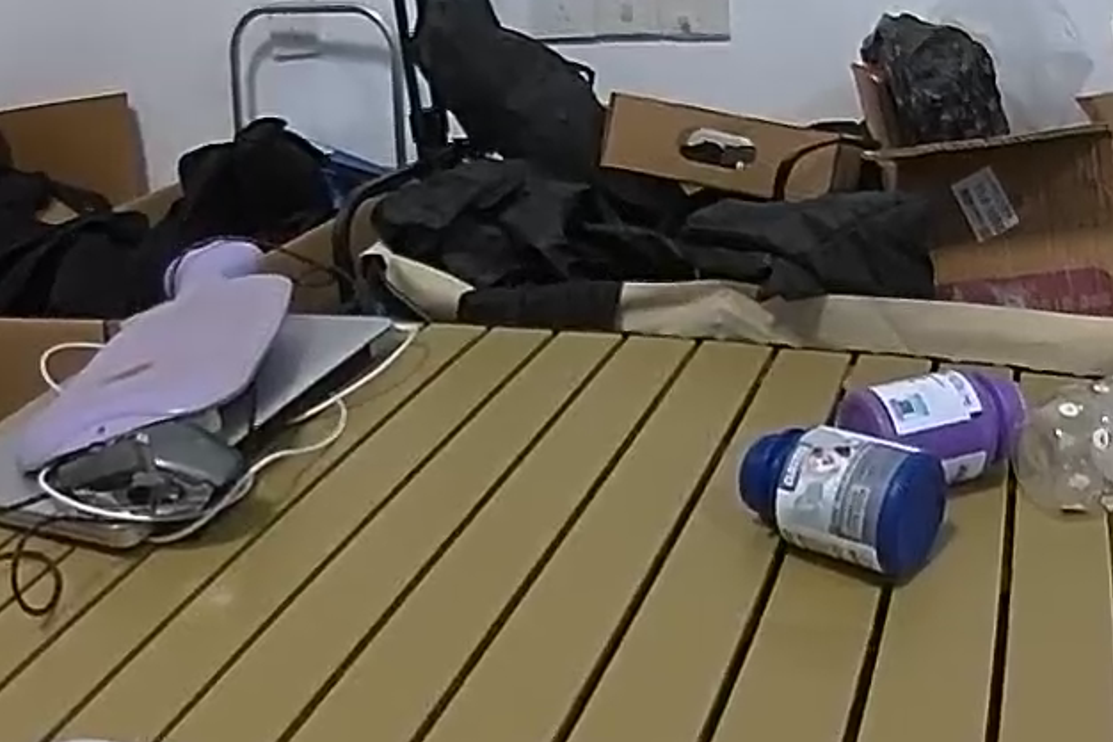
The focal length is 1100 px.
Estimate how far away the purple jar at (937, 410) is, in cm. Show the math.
True size ≈ 8.2 cm
Opposite edges: (883, 384), (1013, 448)
Size in pixels = √((1013 − 883)² + (448 − 384)²) = 145 px
Distance = focal length × true size ÷ size in pixels = 1100 × 8.2 ÷ 145 = 62.2 cm
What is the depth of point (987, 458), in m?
0.59
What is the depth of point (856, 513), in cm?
51.7
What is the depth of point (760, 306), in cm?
85.6
